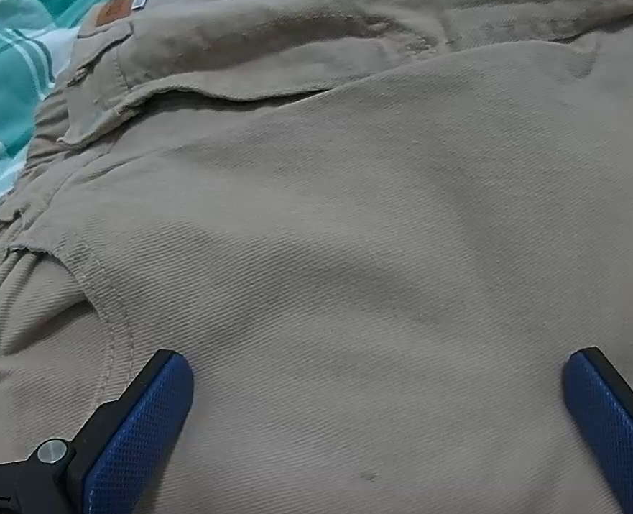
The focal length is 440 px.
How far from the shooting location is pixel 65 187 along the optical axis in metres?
0.138

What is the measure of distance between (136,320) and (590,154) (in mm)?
125

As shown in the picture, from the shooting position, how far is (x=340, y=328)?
9.9cm

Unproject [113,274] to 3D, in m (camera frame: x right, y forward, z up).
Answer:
(-0.054, 0.109, -0.005)

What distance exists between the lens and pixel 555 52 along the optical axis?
4.66 inches

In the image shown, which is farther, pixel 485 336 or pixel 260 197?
pixel 260 197

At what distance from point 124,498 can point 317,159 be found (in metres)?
0.097

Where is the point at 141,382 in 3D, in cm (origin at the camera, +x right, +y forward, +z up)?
(-3.9, 9.0, -2.8)

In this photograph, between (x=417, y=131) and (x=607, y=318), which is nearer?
(x=607, y=318)

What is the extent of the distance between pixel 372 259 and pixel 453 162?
3.4 cm

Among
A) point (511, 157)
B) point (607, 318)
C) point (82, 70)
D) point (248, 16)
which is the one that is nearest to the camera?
point (607, 318)

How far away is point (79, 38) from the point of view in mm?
212

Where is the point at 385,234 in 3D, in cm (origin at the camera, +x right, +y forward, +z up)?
(1.6, 10.5, 0.5)

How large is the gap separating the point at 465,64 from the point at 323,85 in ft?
0.154

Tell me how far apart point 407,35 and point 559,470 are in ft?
0.456

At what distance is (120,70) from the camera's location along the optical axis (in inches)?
6.93

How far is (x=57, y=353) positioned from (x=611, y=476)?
140 mm

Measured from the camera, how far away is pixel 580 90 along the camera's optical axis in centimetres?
10.9

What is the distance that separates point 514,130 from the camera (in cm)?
10.8

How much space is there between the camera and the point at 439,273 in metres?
0.099

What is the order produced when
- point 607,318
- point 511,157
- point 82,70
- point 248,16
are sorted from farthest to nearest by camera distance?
point 82,70 > point 248,16 > point 511,157 > point 607,318

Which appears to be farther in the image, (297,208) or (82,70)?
(82,70)

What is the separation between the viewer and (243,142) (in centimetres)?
13.3
